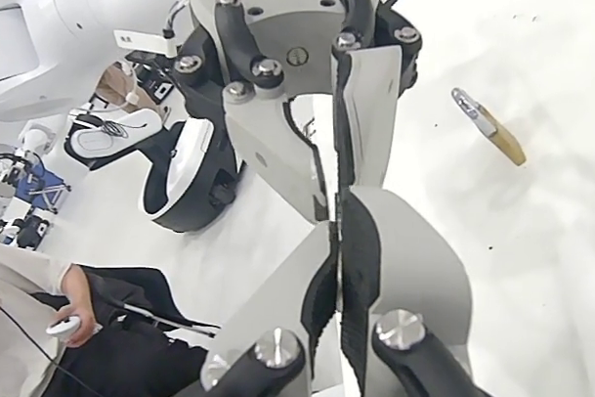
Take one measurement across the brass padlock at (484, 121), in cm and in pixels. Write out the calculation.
Actual size ~ 7.1 cm
Edge pixels: (452, 89), (525, 163)
Size in the image = sqrt((525 - 452)**2 + (163 - 89)**2) = 104 px
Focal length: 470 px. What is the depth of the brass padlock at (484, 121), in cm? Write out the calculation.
Depth = focal length * actual size / size in the image = 470 * 7.1 / 104 = 32.1 cm
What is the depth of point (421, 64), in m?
0.474
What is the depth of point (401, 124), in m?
0.454
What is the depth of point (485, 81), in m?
0.384
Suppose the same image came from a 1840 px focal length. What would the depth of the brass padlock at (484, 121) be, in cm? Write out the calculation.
Depth = focal length * actual size / size in the image = 1840 * 7.1 / 104 = 125.6 cm
